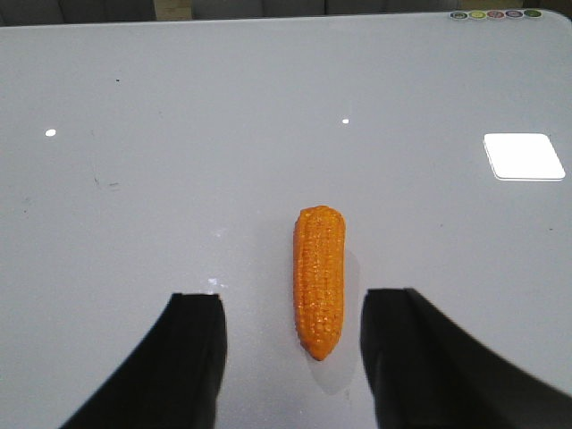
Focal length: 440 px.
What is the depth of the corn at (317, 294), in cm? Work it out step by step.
Real span: about 13.1 cm
Opposite edges: (317, 359), (319, 206)
Apparent span = sqrt((319 - 317)^2 + (359 - 206)^2) = 153 px
Depth = focal length * real span / apparent span = 440 * 13.1 / 153 = 37.7 cm
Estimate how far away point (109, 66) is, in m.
0.66
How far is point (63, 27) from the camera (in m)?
0.76
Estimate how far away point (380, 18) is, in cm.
71.5
